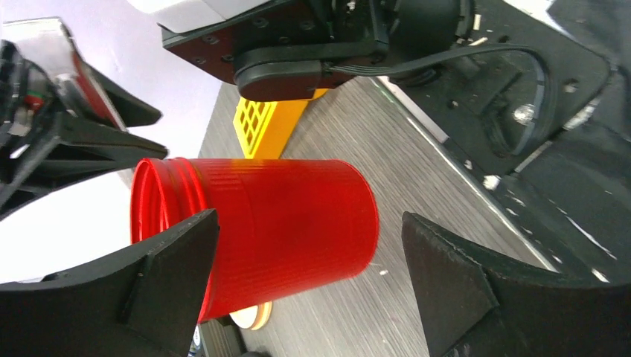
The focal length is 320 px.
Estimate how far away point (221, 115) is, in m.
0.474
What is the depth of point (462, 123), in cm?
18.7
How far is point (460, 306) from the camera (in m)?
0.090
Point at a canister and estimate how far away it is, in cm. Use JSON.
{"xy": [282, 224], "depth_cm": 19.5}
